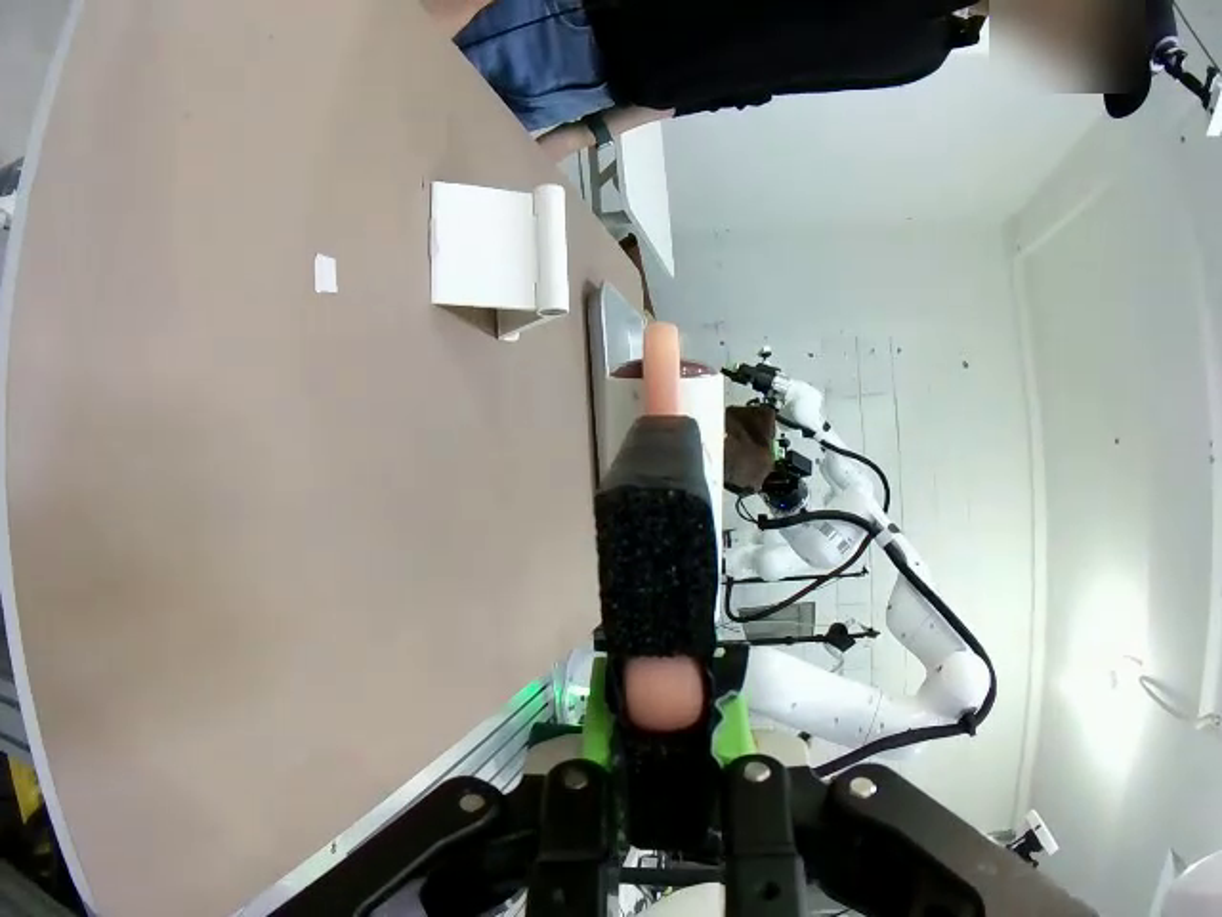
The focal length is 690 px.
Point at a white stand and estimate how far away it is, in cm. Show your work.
Location: (499, 243)
Opposite edges: (432, 260), (566, 260)
Apparent size = 566 - 432 = 134 px
Real size: about 10.7 cm
Distance from the camera = focal length * real size / apparent size = 690 * 10.7 / 134 = 55.1 cm
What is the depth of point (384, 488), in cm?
43.2
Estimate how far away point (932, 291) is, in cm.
382.8
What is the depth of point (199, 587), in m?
0.270
